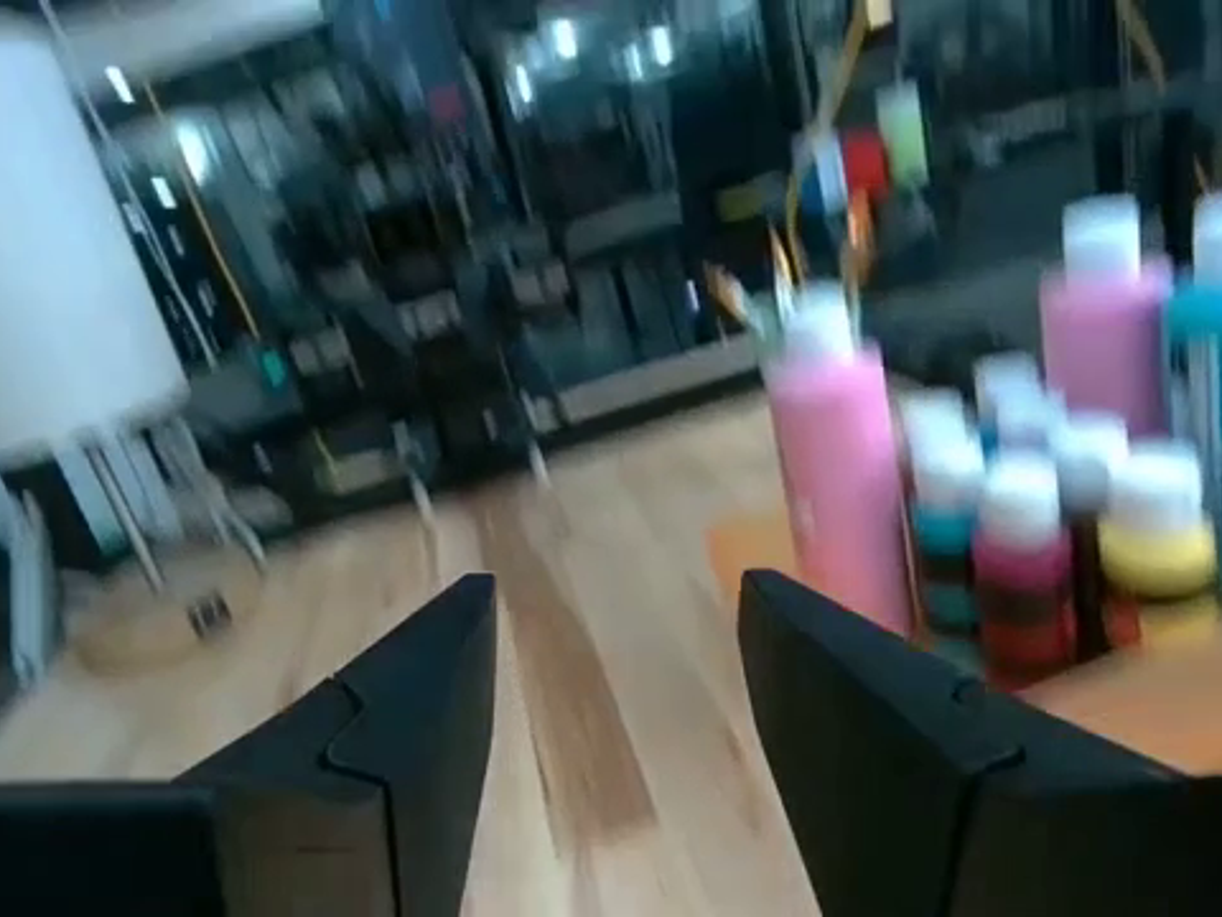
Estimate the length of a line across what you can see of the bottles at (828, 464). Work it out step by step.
Physical span ≈ 4.8 cm
Edges: (783, 473), (896, 453)
Span in the image = √((896 - 783)² + (473 - 453)²) = 115 px
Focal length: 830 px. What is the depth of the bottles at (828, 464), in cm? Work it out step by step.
Depth = focal length · physical span / span in the image = 830 · 4.8 / 115 = 34.6 cm
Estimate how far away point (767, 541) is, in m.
0.406
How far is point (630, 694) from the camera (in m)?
0.405
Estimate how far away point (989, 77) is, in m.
3.287
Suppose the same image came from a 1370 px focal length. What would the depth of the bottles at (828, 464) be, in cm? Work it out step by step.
Depth = focal length · physical span / span in the image = 1370 · 4.8 / 115 = 57.2 cm
